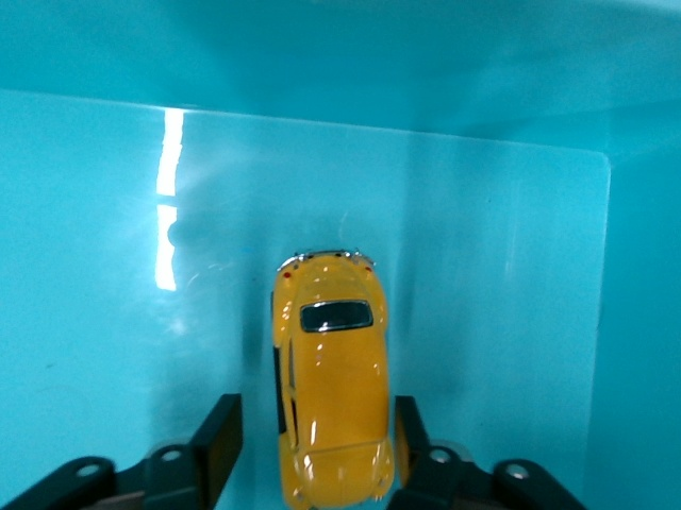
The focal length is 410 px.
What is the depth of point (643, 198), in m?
0.188
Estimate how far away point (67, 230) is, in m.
0.157
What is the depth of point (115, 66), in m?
0.131
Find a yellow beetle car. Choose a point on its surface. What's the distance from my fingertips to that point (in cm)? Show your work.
Where the fingertips would meet: at (317, 415), depth ~ 16.4 cm
Yellow beetle car: at (329, 384), depth ~ 13.9 cm
Forward = object depth - fingertip depth = 13.9 - 16.4 = -2.5 cm
Right of the fingertips ~ 0.5 cm
Down from the fingertips ~ -2.0 cm
Distance = sqrt(forward**2 + right**2 + down**2) = sqrt((-2.5)**2 + 0.5**2 + (-2.0)**2) = 3.2 cm
